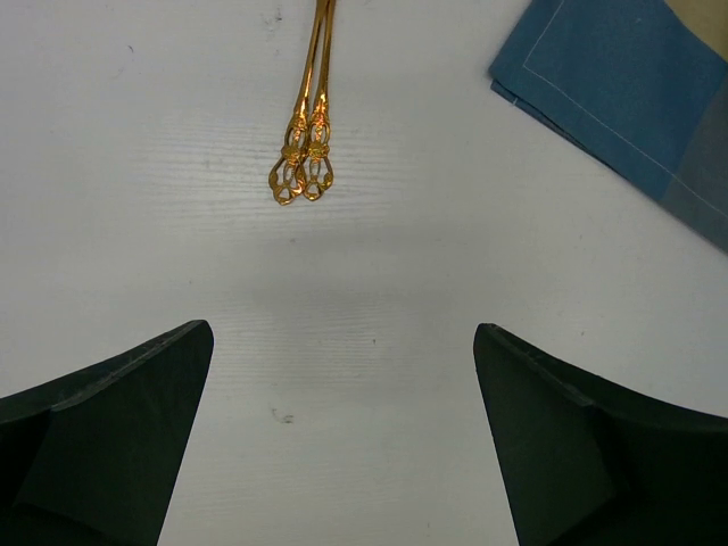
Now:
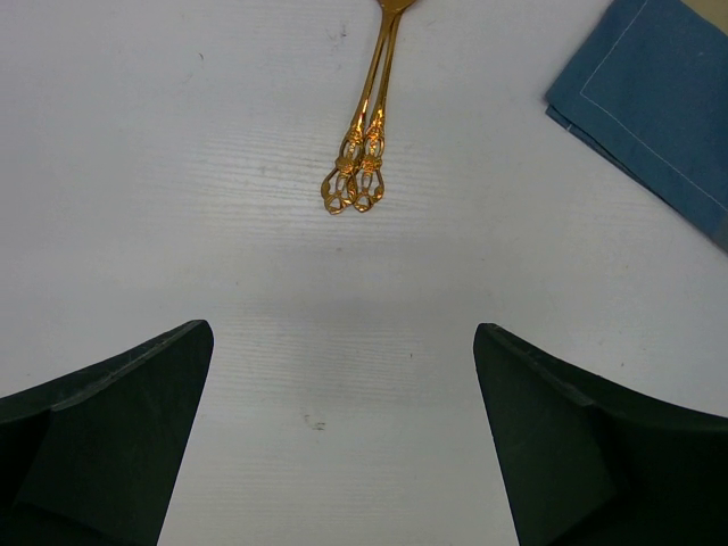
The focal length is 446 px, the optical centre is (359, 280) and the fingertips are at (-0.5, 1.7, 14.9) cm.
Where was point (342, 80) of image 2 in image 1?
[281, 66]
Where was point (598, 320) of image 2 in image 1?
[556, 291]
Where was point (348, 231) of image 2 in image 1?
[300, 221]
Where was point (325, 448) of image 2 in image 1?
[295, 442]
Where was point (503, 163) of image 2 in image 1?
[451, 141]
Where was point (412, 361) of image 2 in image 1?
[375, 346]
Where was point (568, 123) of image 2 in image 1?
[513, 97]
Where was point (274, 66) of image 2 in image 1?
[209, 55]
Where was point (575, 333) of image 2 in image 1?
[534, 306]
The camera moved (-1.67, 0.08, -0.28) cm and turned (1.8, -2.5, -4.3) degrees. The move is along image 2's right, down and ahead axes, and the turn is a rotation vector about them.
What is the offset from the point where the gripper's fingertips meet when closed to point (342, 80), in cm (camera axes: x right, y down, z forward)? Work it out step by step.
Match in image 1: (281, 66)
Lens distortion: small
Without the rotation = (281, 66) rotated by (-1.8, 2.5, 4.3) degrees = (317, 80)
Parallax in x = 317 − 342 = -25 px
Pixels from centre = 317 − 359 = -42 px
Depth = (focal length × move right − pixels from centre × move ahead) ÷ parallax = (446 × (-1.67) − (-42) × (-0.28)) ÷ (-25) = (-744.82 − 11.76) ÷ (-25) = -756.58 ÷ (-25) = 30.3 cm
Right of the camera = (x − centre x) × depth ÷ focal length = (342 − 359) × 30.3 ÷ 446 = -1.2 cm
Down from the camera = (y − centre y) × depth ÷ focal length = (80 − 280) × 30.3 ÷ 446 = -13.6 cm
Offset = (right, down, depth) − fingertips = (-1.2, -13.6, 30.3) − (-0.5, 1.7, 14.9) = (-0.7, -15.3, 15.4) cm
Would the fingertips close on that exact spot? no
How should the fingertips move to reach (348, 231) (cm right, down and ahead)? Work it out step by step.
Match in image 1: (300, 221)
Lens distortion: small
Without the rotation = (300, 221) rotated by (-1.8, 2.5, 4.3) degrees = (324, 232)
Parallax in x = 324 − 348 = -24 px
Pixels from centre = 324 − 359 = -35 px
Depth = (focal length × move right − pixels from centre × move ahead) ÷ parallax = (446 × (-1.67) − (-35) × (-0.28)) ÷ (-24) = (-744.82 − 9.8) ÷ (-24) = -754.62 ÷ (-24) = 31.4 cm
Right of the camera = (x − centre x) × depth ÷ focal length = (348 − 359) × 31.4 ÷ 446 = -0.8 cm
Down from the camera = (y − centre y) × depth ÷ focal length = (231 − 280) × 31.4 ÷ 446 = -3.4 cm
Offset = (right, down, depth) − fingertips = (-0.8, -3.4, 31.4) − (-0.5, 1.7, 14.9) = (-0.3, -5.1, 16.5) cm
Would the fingertips close on that exact spot? no
